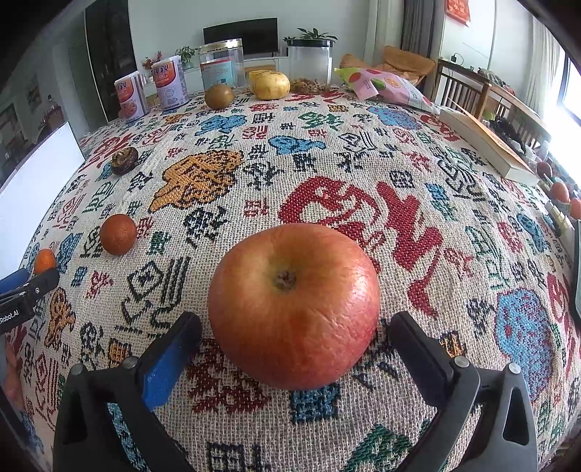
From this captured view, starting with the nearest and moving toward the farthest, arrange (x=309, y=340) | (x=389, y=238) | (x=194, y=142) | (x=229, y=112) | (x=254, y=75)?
1. (x=309, y=340)
2. (x=389, y=238)
3. (x=194, y=142)
4. (x=229, y=112)
5. (x=254, y=75)

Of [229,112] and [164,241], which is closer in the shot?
[164,241]

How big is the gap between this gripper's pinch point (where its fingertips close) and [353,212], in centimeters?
8.1

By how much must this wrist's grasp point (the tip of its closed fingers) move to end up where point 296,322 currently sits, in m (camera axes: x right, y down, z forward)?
(0.000, -0.014, -0.061)

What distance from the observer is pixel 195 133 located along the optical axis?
0.251 m

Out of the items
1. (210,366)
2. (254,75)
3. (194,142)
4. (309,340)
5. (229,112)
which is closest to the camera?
(309,340)

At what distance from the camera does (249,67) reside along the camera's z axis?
184.8 cm

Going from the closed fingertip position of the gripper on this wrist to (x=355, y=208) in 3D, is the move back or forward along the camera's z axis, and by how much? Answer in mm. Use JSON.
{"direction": "forward", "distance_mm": 31}

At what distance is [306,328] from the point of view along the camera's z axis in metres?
0.067

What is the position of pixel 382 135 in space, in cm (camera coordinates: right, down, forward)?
(11.1, -14.4, 23.7)

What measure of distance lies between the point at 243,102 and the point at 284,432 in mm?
432

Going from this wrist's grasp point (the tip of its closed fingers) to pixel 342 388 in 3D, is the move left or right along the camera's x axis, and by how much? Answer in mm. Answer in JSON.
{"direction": "right", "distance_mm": 22}

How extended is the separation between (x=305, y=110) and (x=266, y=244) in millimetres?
286

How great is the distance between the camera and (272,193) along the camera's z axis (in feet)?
0.557

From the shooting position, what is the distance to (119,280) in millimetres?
123

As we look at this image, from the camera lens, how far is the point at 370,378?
9.3cm

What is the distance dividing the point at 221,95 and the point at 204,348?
35.5 centimetres

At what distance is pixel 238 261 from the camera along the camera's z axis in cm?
8.3

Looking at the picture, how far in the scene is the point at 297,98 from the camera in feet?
1.078

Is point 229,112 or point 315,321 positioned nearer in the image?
point 315,321

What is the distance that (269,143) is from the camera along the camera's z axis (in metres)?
0.219

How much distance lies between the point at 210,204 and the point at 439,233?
0.181m

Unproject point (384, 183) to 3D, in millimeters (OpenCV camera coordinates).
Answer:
(79, -58, 179)

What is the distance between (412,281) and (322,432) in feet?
0.327

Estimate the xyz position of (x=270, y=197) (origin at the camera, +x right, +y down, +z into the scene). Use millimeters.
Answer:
(-18, -40, 167)
